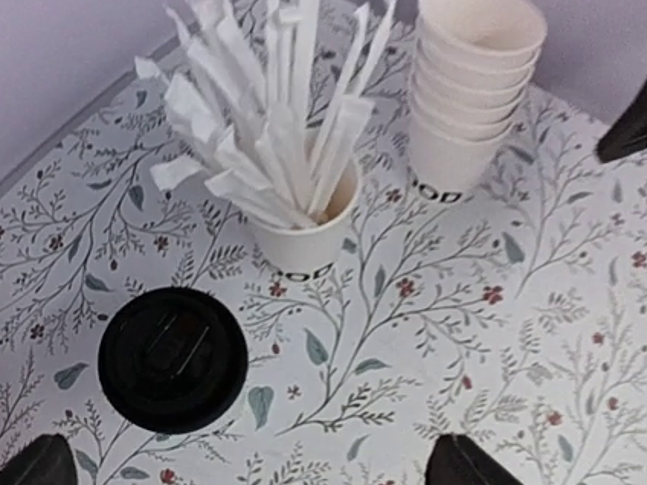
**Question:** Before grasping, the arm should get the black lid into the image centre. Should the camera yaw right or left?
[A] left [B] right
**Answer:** A

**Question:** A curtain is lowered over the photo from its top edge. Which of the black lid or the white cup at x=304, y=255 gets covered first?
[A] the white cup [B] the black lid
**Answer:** A

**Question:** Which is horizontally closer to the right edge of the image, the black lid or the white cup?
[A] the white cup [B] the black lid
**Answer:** A

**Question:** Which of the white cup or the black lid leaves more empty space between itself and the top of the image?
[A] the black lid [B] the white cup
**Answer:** A

